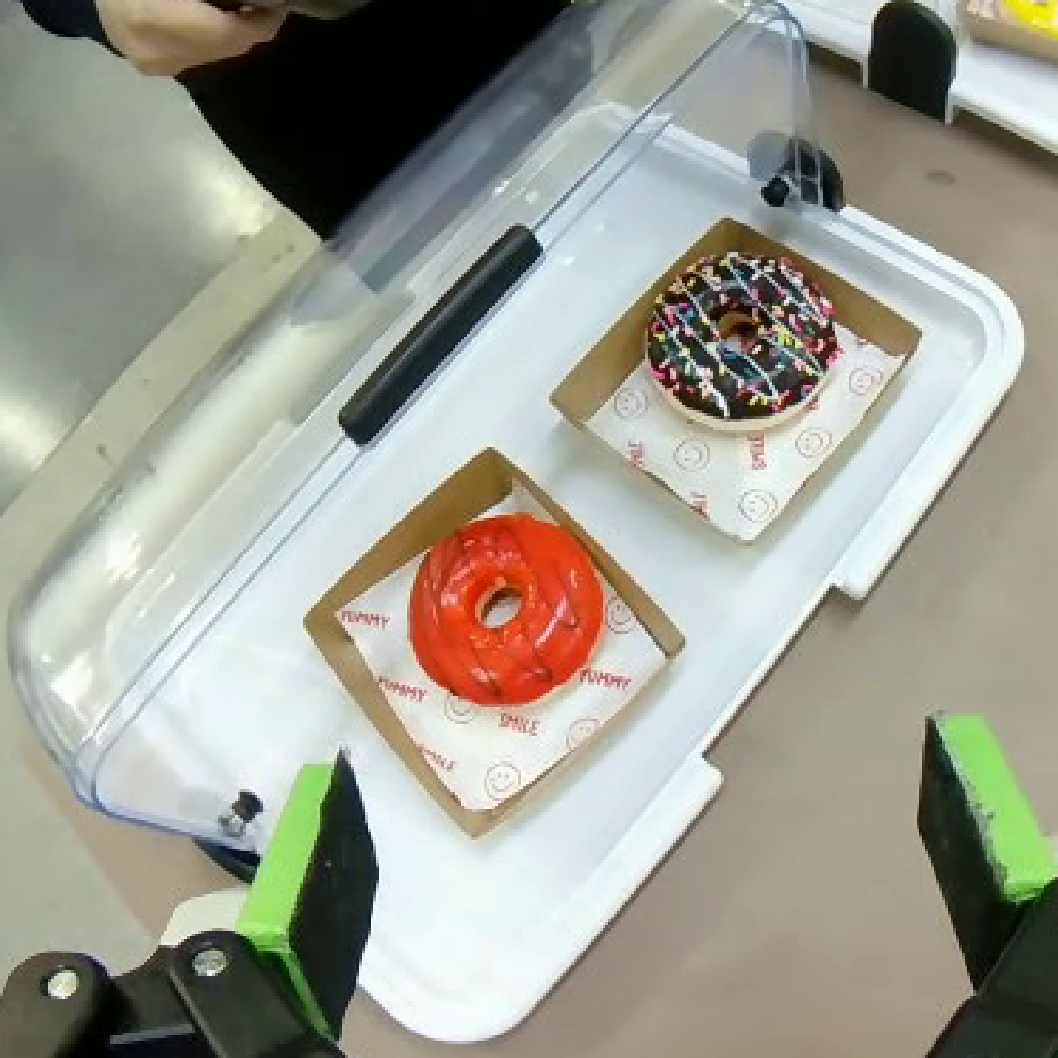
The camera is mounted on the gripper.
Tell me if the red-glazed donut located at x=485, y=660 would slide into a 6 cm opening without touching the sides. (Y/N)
N
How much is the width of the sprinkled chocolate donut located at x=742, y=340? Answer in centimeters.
Approximately 8.8 cm
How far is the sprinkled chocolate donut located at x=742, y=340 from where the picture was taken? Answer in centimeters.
Approximately 49.7 cm
